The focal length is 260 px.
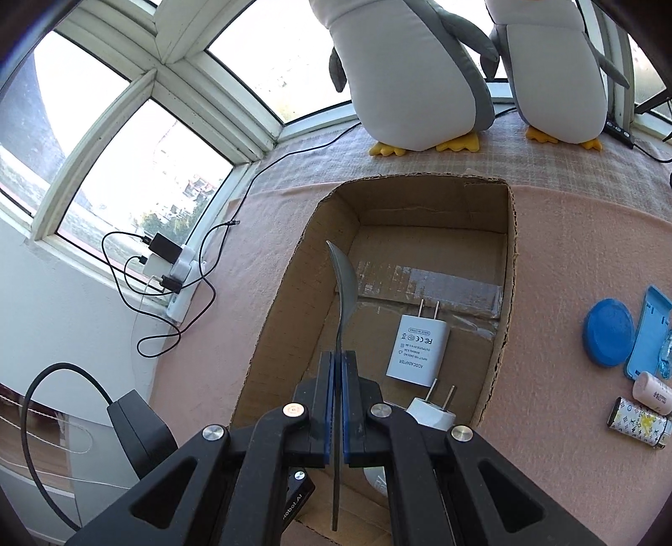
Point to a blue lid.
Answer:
(608, 332)

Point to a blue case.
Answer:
(649, 332)

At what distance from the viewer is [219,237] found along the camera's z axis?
0.485 metres

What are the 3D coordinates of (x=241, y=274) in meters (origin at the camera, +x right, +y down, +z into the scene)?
(-0.147, -0.027, 0.379)

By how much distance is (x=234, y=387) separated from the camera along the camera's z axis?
11.45 inches

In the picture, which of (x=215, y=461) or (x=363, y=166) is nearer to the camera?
(x=215, y=461)

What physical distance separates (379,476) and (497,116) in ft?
1.340

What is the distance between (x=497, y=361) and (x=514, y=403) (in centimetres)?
6.7

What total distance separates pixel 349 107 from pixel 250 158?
0.281m

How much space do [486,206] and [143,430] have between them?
0.851ft

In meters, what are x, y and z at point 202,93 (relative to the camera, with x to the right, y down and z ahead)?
(-0.290, -0.426, 0.378)

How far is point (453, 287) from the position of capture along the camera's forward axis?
193 mm

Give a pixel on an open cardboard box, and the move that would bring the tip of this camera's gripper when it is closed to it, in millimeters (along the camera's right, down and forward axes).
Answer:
(276, 319), offset (-51, -13, 83)

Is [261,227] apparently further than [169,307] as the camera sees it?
No

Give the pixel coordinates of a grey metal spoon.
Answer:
(342, 290)

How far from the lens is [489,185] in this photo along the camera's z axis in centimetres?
14.7

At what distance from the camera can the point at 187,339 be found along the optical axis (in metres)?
0.399

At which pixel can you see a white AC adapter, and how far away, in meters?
(418, 351), 0.169 meters

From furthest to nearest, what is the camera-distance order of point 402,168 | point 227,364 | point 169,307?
point 169,307 → point 227,364 → point 402,168

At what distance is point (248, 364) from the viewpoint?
0.961ft

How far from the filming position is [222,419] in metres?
0.280

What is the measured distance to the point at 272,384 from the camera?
213mm
